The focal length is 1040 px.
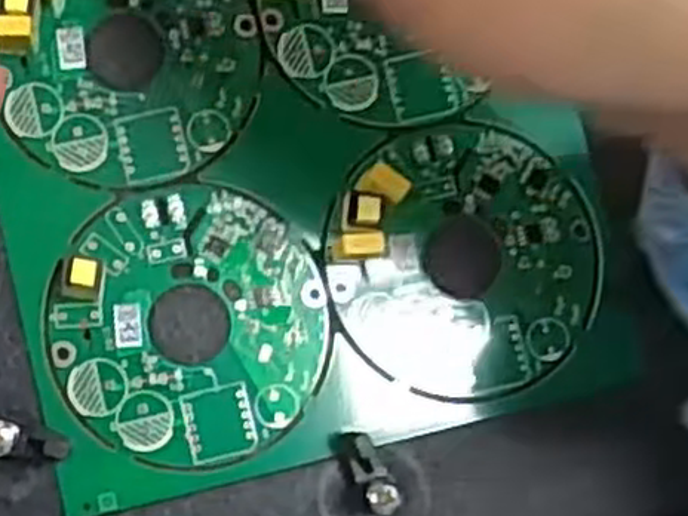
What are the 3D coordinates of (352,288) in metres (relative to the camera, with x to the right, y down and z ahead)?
(0.002, 0.007, 0.256)

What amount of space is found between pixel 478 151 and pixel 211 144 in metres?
0.066

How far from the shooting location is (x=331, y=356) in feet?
0.831

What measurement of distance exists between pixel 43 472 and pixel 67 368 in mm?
25

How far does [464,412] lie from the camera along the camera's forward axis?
258 mm

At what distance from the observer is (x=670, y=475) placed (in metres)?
0.259

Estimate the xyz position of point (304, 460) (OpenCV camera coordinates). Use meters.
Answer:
(-0.009, 0.048, 0.248)

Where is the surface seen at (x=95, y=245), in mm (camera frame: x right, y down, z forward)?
(-59, -3, 245)

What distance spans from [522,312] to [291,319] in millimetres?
57

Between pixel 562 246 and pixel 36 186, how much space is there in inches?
5.11

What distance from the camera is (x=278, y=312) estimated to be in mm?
252

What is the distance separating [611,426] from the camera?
0.862 ft

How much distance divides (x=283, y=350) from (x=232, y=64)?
0.072m

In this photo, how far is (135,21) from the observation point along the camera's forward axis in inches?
10.05

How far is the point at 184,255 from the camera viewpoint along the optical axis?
24.9 cm

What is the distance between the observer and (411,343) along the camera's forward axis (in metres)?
0.258

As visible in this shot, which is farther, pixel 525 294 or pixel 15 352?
pixel 525 294

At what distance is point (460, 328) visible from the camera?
0.261m

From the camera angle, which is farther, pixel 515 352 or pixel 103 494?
pixel 515 352

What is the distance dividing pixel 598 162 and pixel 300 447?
104 millimetres
